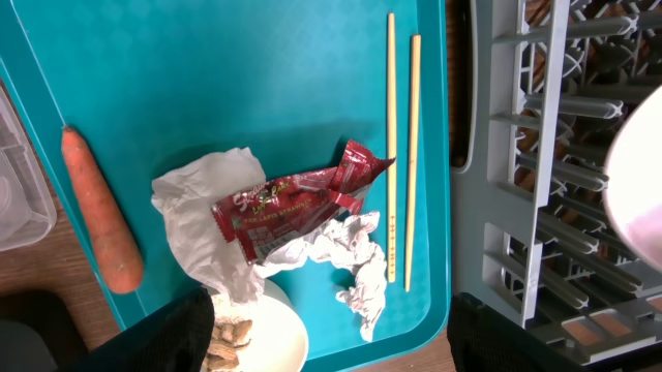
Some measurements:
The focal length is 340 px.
To bring the tool in line with the teal tray at (182, 79), nudge it left.
Measured sideways from the fingers, the position of the white tissue at (226, 172) is 8.1 centimeters to the left.
The lateral correction needed for the carrot at (114, 243) is to the left.
For the fingers to line up with the shiny red snack wrapper at (274, 212), the hand should shift 4.3 centimeters to the left.
In the pointing direction, the distance still to close between the jaws and the white tissue at (226, 172) is 16.5 centimeters.
